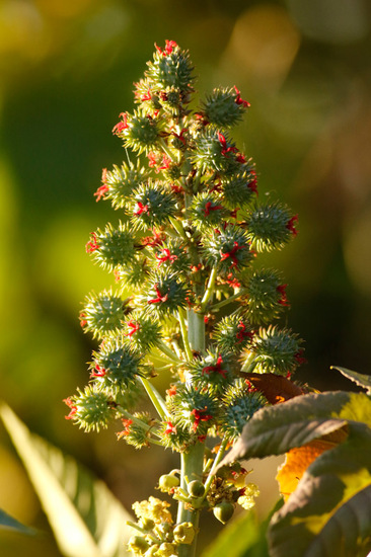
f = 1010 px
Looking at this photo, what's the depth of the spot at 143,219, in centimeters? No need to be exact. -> Around 49 cm.
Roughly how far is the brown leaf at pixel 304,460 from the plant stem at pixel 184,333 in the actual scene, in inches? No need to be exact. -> ~4 in
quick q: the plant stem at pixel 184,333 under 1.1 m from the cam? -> yep
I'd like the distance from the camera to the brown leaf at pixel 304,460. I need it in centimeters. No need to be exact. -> The brown leaf at pixel 304,460 sits about 43 cm away.
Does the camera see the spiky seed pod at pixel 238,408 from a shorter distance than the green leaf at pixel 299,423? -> nope
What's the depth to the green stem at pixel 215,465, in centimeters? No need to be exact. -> I'd estimate 47 cm.
